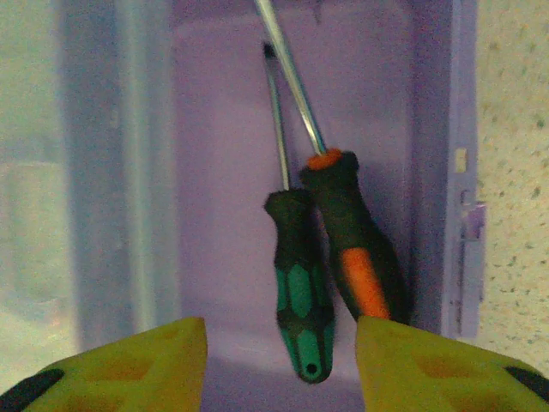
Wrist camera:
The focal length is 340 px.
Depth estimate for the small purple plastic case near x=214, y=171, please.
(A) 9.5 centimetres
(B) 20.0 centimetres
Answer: B
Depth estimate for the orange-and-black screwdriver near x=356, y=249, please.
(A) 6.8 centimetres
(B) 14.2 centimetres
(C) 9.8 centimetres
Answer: B
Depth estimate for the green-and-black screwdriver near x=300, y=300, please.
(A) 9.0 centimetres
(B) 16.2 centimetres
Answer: B
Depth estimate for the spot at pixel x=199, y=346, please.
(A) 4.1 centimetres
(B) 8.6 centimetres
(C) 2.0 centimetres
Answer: B
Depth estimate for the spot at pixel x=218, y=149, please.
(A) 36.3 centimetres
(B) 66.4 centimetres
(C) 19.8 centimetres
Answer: C
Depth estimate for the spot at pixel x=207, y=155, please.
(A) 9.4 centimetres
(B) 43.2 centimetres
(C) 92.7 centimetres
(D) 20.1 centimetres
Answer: D
